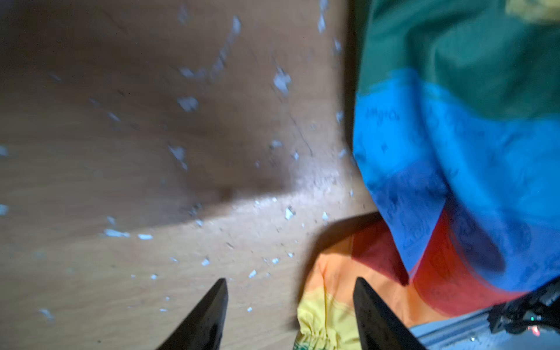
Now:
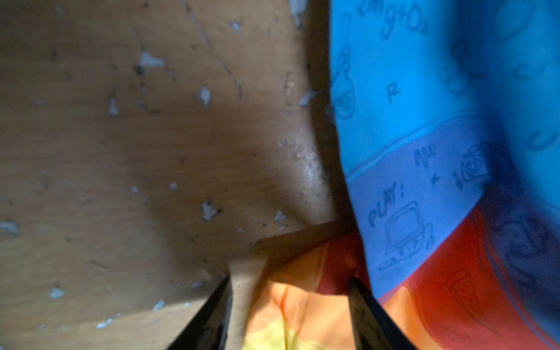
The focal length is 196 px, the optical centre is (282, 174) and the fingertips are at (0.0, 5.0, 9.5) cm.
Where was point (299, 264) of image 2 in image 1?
[337, 247]
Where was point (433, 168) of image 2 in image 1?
[413, 186]
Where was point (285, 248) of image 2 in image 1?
[326, 237]
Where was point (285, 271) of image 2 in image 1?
[328, 251]
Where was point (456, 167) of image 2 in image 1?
[426, 184]
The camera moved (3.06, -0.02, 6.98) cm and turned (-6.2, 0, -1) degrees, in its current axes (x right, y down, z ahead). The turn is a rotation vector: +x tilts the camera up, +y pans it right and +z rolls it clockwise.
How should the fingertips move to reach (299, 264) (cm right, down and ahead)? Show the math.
Same point in image 1: (337, 247)
Lens distortion: small
Corrected for the turn = (337, 247) rotated by (6.2, 0, 1) degrees = (334, 225)
Disparity in y = 225 - 264 = -39 px
Pixels from centre = 225 - 174 = 51 px
Depth = (focal length * move down - pixels from centre * move ahead) / disparity = (196 * (-0.02) - 51 * 6.98) / (-39) = (-3.92 - 355.98) / (-39) = -359.9 / (-39) = 9.2 cm
Right of the camera: about 0.8 cm
Down from the camera: about 4.0 cm
Offset = (right, down, depth) - fingertips = (0.8, 4.0, 9.2) - (0.0, 5.0, 9.5) = (0.8, -1.0, -0.3) cm
If I closed now, would that point be between the fingertips? maybe
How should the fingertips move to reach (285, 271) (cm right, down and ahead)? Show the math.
Same point in image 1: (328, 251)
Lens distortion: small
Corrected for the turn = (328, 251) rotated by (6.2, 0, 1) degrees = (325, 228)
Disparity in y = 228 - 271 = -43 px
Pixels from centre = 228 - 174 = 54 px
Depth = (focal length * move down - pixels from centre * move ahead) / disparity = (196 * (-0.02) - 54 * 6.98) / (-43) = (-3.92 - 376.92) / (-43) = -380.84 / (-43) = 8.9 cm
Right of the camera: about 0.1 cm
Down from the camera: about 4.1 cm
Offset = (right, down, depth) - fingertips = (0.1, 4.1, 8.9) - (0.0, 5.0, 9.5) = (0.1, -0.9, -0.6) cm
If I closed now, would that point be between the fingertips? maybe
